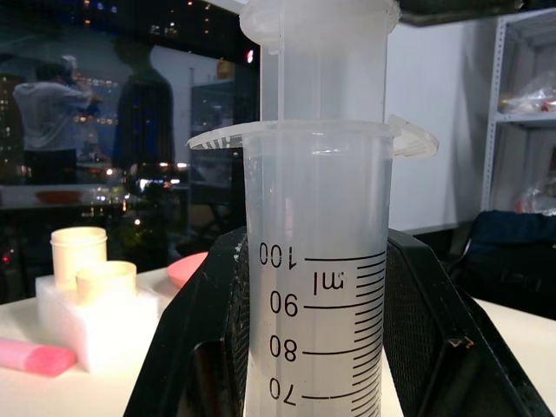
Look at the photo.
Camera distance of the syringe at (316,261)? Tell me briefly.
It's roughly 7.3 cm from the lens.
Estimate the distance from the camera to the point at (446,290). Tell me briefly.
6.5 cm from the camera.
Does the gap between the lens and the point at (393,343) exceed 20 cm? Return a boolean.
false
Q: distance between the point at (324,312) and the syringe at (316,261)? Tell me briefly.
Straight line: 1.1 cm.
